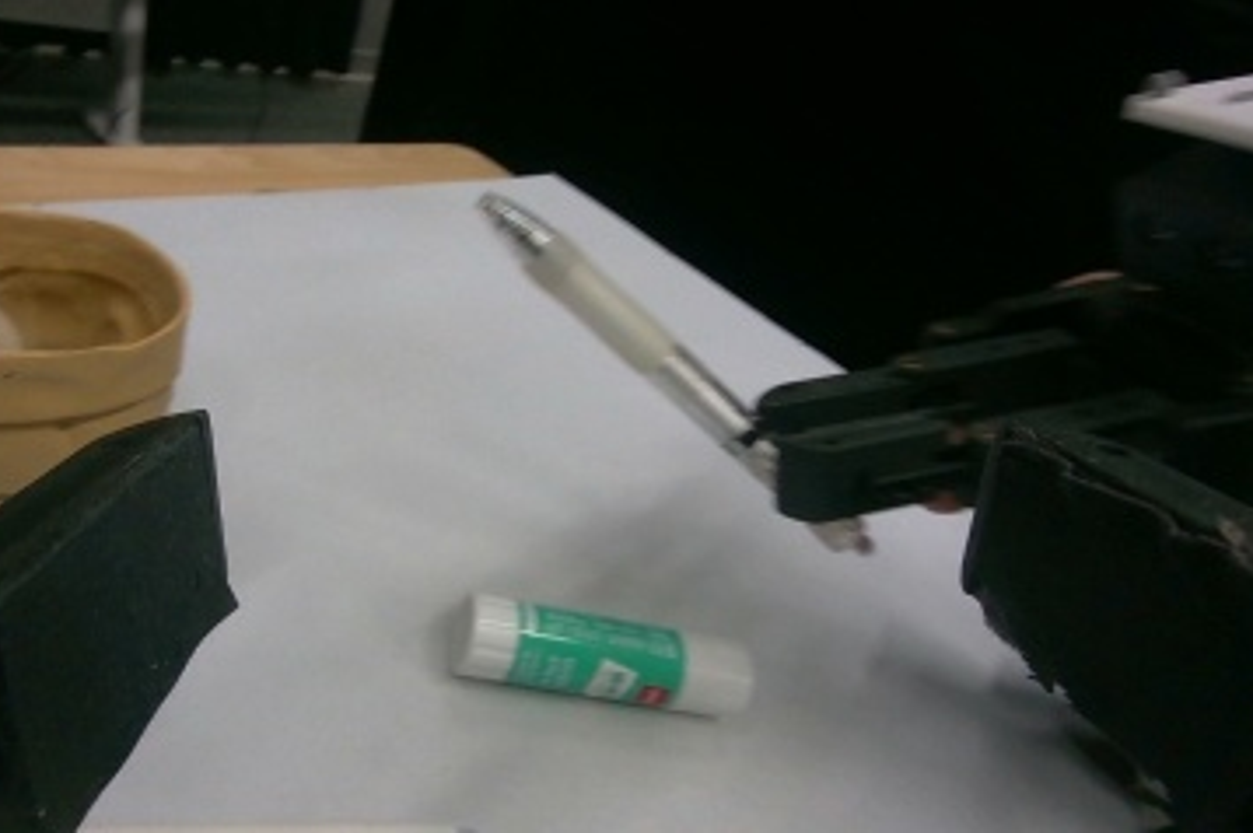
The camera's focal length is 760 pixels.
Side to side, the width of the glue stick is about 2.5 centimetres.
The overall length of the glue stick works out to 9.8 centimetres.
From where the picture was taken, the pen is about 16.6 centimetres away.
From the lens, the pot is about 16.9 centimetres away.
Measured from the camera, the glue stick is 23.2 centimetres away.
